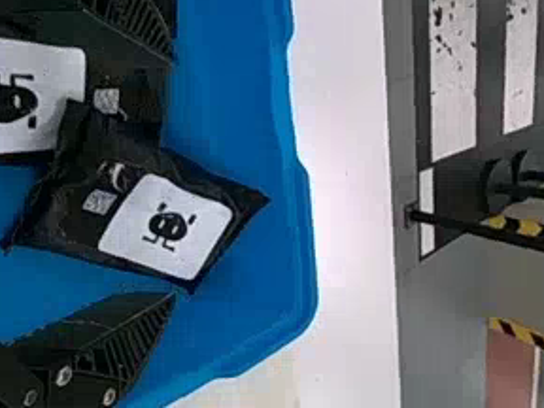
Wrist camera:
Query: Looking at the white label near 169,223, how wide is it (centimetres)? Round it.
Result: 7cm, roughly.
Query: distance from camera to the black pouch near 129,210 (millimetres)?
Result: It's about 241mm away.
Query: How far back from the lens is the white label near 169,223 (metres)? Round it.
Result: I'd say 0.26m.
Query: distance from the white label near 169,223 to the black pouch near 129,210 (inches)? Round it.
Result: approx 1in
